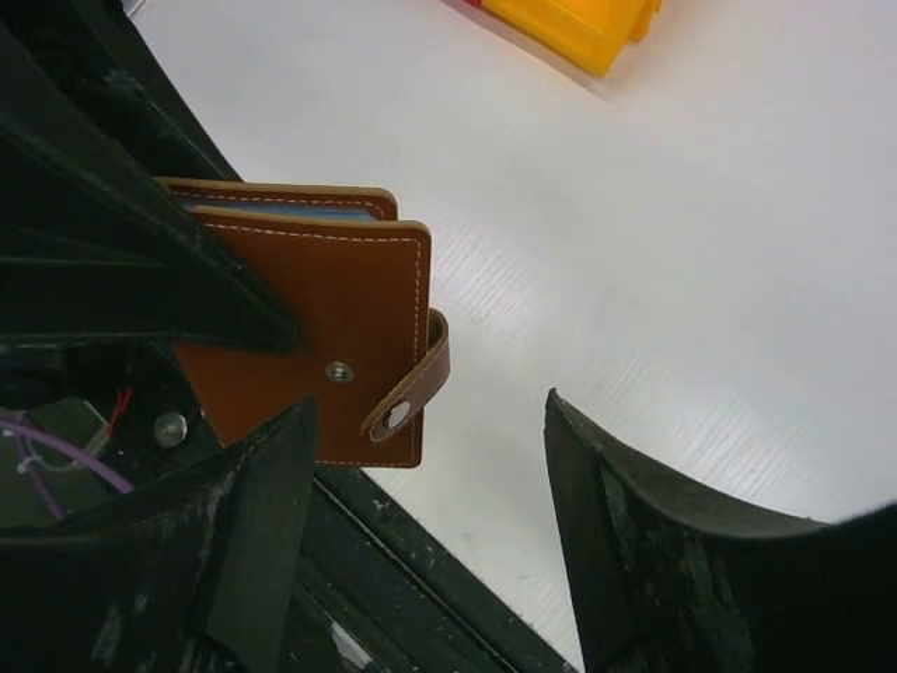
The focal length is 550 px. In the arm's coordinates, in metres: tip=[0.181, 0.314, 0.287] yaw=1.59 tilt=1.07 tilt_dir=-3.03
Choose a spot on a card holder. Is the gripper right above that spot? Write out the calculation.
Card holder: at (338, 338)
Where the gripper would land: (505, 432)
Offset right in the picture ~ -0.026 m
Offset up in the picture ~ 0.021 m
Picture right, in the arm's axes = (cos(yaw), sin(yaw)) = (cos(1.59), sin(1.59)) = (-0.019, 1.000)
Picture up, in the arm's axes = (-sin(yaw), cos(yaw)) = (-1.000, -0.019)
Move = offset right * picture right + offset up * picture up = -0.026 * (-0.019, 1.000) + 0.021 * (-1.000, -0.019) = (-0.021, -0.026) m
New position = tip + move = (0.181, 0.314) + (-0.021, -0.026) = (0.160, 0.288) m
Distance to move = sqrt((-0.021)**2 + (-0.026)**2) = 0.033 m
Lined up (within 0.02 m)? 0.033 >= 0.02, so no
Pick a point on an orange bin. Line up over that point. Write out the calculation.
Orange bin: at (575, 28)
Where the gripper would land: (505, 432)
Offset right in the picture ~ 0.067 m
Offset up in the picture ~ 0.296 m
Picture right, in the arm's axes = (cos(yaw), sin(yaw)) = (cos(1.59), sin(1.59)) = (-0.019, 1.000)
Picture up, in the arm's axes = (-sin(yaw), cos(yaw)) = (-1.000, -0.019)
Move = offset right * picture right + offset up * picture up = 0.067 * (-0.019, 1.000) + 0.296 * (-1.000, -0.019) = (-0.297, 0.061) m
New position = tip + move = (0.181, 0.314) + (-0.297, 0.061) = (-0.116, 0.375) m
Distance to move = sqrt((-0.297)**2 + 0.061**2) = 0.303 m
Lined up before the move (within 0.02 m)? 0.303 >= 0.02, so no
